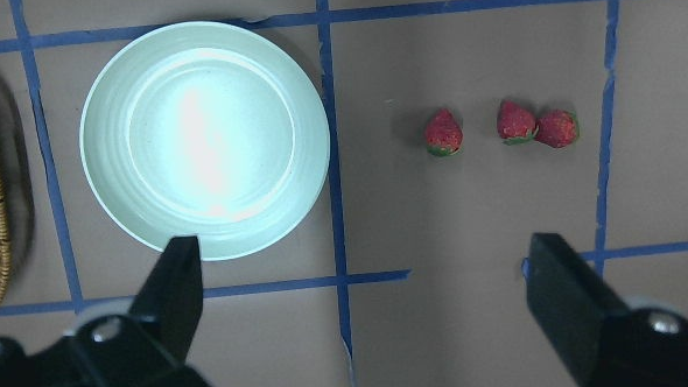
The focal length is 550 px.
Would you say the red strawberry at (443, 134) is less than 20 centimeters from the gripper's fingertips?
No.
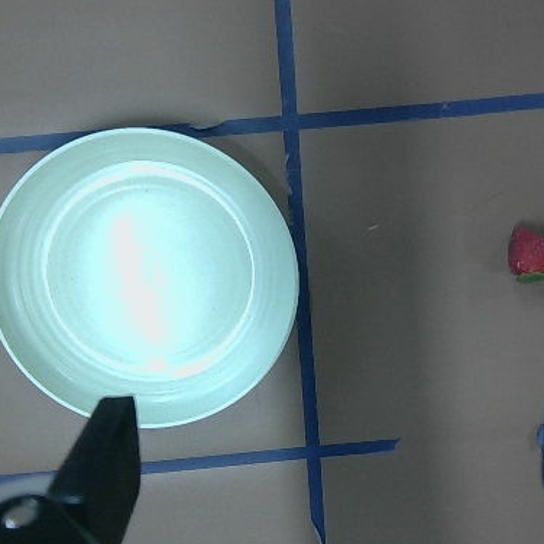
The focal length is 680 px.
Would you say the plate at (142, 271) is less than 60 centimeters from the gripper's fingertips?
Yes.
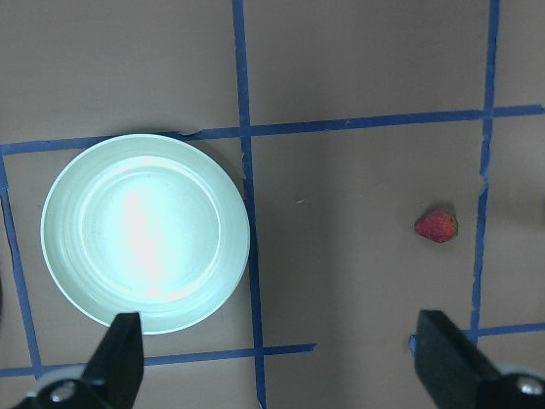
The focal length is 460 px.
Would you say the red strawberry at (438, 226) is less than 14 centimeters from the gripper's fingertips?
No.
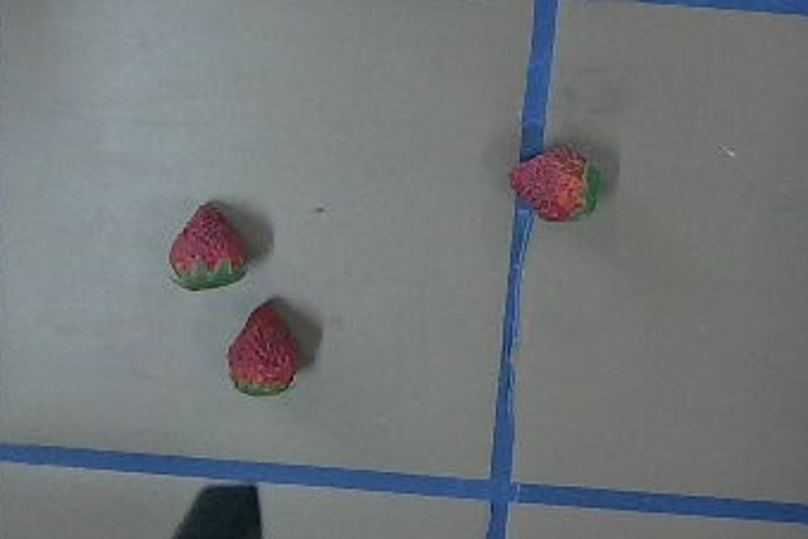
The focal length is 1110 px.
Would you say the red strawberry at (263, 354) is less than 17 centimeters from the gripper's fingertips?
No.
